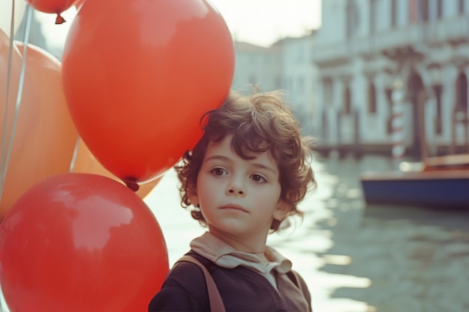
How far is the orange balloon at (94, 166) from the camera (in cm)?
164.3
